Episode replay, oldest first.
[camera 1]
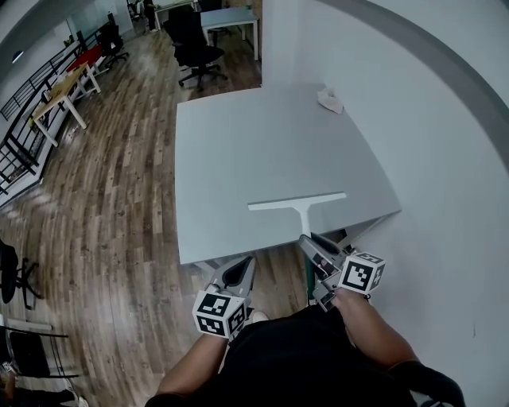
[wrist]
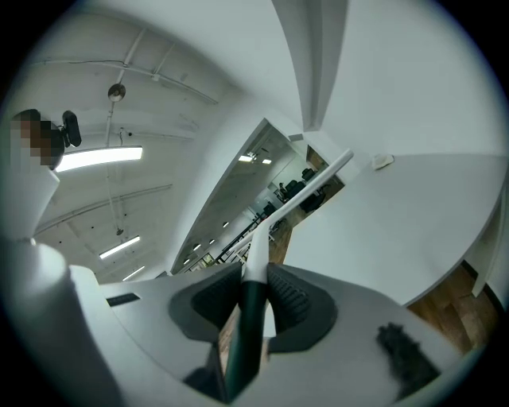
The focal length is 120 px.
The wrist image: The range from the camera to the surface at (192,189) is 9.0 feet.
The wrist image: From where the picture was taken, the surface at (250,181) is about 17.6 feet away.
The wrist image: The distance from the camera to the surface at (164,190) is 9.7 feet.
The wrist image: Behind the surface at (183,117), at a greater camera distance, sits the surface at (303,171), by 8.6 feet.
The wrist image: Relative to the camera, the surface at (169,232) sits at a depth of 12.5 feet.
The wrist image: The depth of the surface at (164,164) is 7.7 feet.
